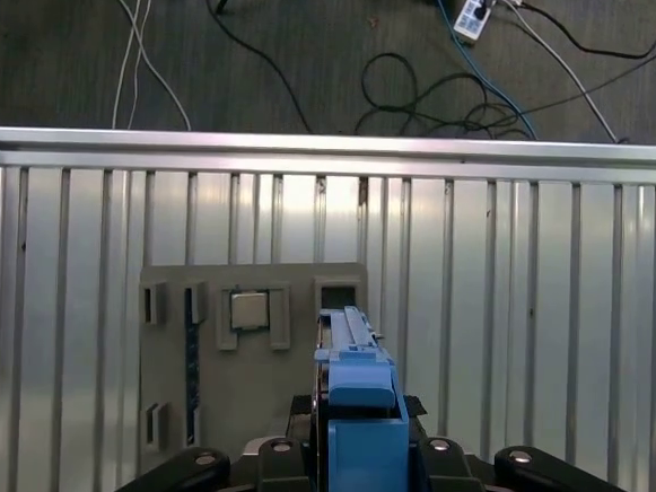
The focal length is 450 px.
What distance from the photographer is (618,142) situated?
4.200 feet

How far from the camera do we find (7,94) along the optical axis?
126.6 cm

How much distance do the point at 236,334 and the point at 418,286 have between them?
172 mm

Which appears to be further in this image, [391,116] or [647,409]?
[391,116]

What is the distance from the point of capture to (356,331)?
0.582ft

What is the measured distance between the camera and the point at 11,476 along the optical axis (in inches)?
16.19

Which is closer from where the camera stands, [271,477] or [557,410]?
[271,477]

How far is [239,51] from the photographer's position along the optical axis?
126.2 centimetres

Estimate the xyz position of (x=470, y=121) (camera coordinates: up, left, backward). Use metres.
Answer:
(0.353, -0.402, -1.267)

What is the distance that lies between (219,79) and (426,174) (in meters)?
1.017

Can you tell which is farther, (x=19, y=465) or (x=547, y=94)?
(x=547, y=94)

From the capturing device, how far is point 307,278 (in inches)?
16.01

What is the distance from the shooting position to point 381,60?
4.153 feet

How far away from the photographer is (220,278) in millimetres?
405

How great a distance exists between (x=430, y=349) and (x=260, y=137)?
0.254 m

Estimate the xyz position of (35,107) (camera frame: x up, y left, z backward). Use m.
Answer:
(0.398, 0.841, -1.265)

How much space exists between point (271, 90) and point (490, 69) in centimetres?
62.7

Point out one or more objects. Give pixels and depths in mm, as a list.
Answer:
- disk [360,414]: 123 mm
- flat grey slotted holder [247,330]: 404 mm
- ribbed metal table [530,307]: 425 mm
